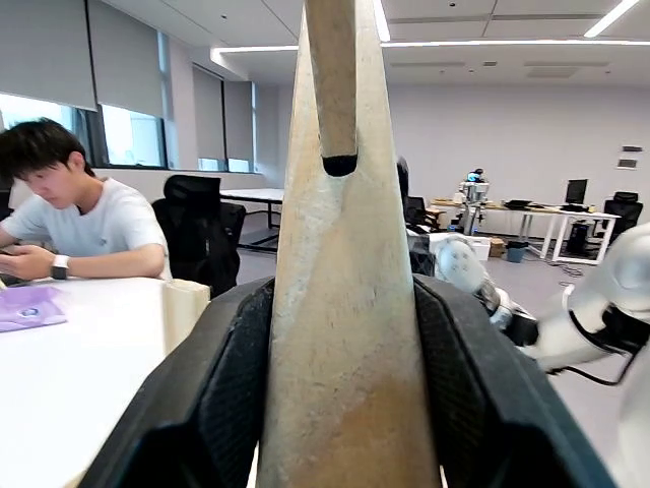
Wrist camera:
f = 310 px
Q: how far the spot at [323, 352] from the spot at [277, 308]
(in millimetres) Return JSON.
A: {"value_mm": 16}
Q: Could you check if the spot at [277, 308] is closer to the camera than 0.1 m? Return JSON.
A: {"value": true}
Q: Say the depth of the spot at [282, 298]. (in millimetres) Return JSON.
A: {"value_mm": 78}
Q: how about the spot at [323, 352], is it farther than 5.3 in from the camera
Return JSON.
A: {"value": false}
